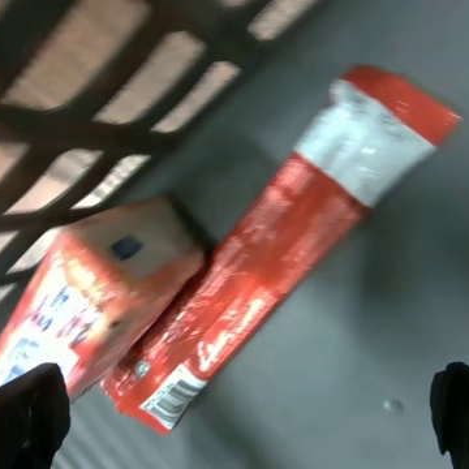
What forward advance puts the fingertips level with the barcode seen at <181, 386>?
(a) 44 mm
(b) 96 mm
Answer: a
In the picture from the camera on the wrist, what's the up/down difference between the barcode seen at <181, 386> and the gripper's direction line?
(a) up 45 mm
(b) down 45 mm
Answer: b
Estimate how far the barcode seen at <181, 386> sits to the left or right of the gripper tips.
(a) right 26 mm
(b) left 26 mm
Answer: b
